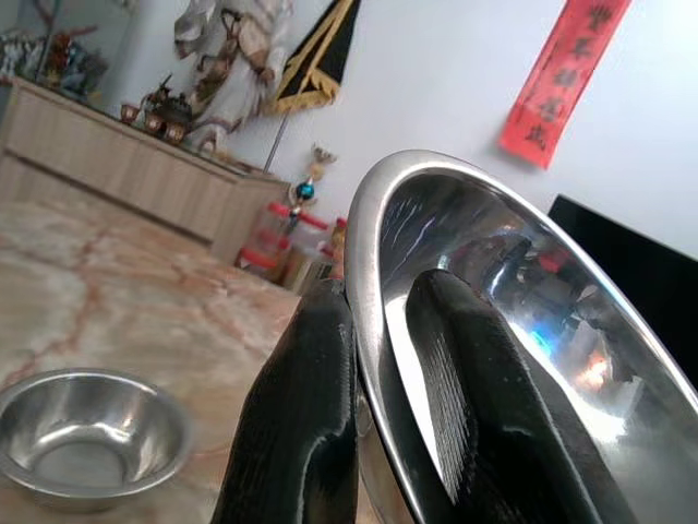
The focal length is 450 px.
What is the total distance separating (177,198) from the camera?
3.456 ft

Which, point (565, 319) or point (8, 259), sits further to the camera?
point (8, 259)

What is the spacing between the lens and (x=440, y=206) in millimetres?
159

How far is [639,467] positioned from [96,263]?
0.683 meters

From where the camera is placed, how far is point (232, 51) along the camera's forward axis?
1285 mm

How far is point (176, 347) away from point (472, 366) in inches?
20.38

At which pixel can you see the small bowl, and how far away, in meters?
[89, 436], 0.321 meters

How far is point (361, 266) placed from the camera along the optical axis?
0.311ft

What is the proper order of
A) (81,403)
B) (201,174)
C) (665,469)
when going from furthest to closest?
(201,174) → (81,403) → (665,469)

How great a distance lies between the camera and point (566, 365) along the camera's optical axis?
0.631 feet

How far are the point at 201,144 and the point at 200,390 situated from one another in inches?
39.05

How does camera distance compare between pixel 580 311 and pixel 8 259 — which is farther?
pixel 8 259

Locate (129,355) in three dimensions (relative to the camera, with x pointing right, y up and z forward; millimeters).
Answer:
(-235, -97, 465)

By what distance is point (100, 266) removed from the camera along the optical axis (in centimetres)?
64.3

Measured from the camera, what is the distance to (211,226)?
3.476 ft

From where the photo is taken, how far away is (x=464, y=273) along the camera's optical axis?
0.591ft

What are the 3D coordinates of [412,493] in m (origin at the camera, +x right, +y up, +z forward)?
(0.009, -0.033, 0.064)

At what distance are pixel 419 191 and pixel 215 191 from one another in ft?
3.197
